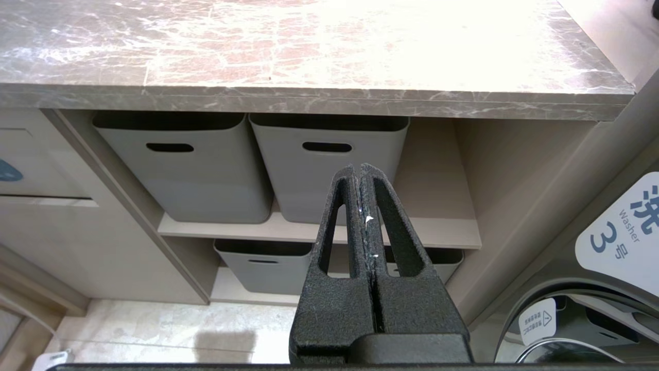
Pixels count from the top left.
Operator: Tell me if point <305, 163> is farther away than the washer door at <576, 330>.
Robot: Yes
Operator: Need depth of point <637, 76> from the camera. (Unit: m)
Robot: ~0.367 metres
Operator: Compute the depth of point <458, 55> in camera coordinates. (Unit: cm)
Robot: ~40.8 centimetres
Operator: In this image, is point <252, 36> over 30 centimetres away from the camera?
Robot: Yes
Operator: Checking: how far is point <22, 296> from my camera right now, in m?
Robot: ~0.951 metres
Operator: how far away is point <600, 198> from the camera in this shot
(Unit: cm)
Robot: ~45.4 centimetres
